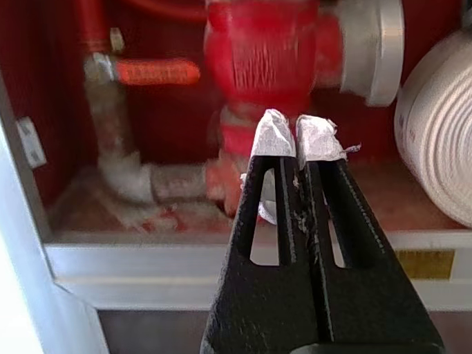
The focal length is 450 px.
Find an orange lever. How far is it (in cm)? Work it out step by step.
Location: (141, 72)
Endpoints: (115, 72), (199, 71)
Size in pixels = sqrt((199 - 115)**2 + (72 - 71)**2) = 84 px
Actual size ~ 7.2 cm
Depth = focal length * actual size / size in pixels = 450 * 7.2 / 84 = 38.6 cm
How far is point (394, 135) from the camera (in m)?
0.49
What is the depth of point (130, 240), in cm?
39.2
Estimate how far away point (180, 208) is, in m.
0.46
